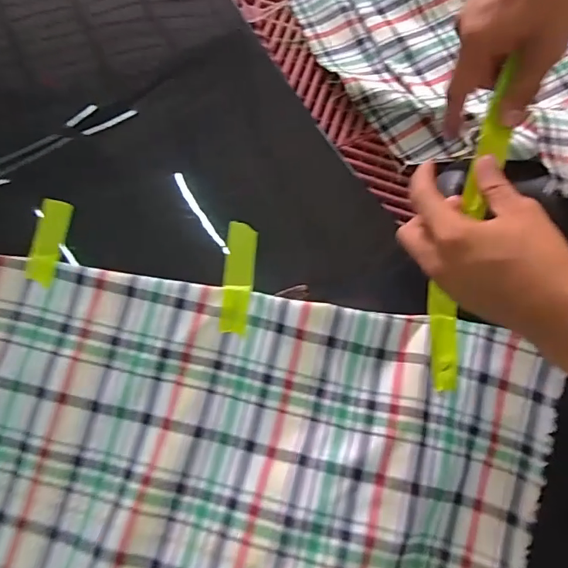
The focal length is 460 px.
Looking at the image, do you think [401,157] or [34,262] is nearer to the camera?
[34,262]

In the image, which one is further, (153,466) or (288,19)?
(288,19)

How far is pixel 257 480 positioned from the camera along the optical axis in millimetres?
364

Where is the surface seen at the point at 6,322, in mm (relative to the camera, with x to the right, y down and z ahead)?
(-238, 32, 399)

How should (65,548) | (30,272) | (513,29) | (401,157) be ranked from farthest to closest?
1. (401,157)
2. (30,272)
3. (65,548)
4. (513,29)

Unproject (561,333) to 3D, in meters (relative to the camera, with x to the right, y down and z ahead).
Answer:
(0.161, 0.029, 0.262)

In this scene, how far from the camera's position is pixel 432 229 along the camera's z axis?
28.9cm

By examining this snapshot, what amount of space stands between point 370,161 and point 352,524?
1.184 ft

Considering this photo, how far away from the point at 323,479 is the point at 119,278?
0.775ft

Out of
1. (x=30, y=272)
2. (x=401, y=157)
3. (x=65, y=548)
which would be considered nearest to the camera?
(x=65, y=548)

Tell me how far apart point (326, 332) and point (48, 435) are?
24.2cm

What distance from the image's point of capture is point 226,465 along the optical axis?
0.372 metres

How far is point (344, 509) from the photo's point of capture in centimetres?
34.9

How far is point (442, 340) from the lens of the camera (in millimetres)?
389

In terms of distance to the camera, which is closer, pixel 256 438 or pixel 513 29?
pixel 513 29

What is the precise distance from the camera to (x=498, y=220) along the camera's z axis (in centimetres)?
28.6

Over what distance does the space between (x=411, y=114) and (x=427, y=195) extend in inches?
9.54

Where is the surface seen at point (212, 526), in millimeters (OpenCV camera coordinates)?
(-54, 184, 354)

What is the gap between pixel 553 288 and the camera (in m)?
0.256

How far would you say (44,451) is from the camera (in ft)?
1.243

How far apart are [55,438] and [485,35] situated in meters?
0.441

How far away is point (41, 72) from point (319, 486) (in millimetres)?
1708

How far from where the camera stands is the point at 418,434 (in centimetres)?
36.1
